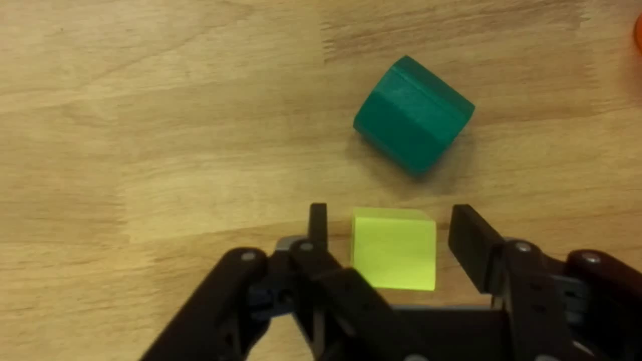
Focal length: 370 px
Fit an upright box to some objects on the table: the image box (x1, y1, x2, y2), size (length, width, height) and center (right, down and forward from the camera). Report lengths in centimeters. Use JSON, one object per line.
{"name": "green hexagonal block", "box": [354, 56, 475, 176], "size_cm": [3.7, 3.7, 3.9], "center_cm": [3.9, -2.6, 16.6]}

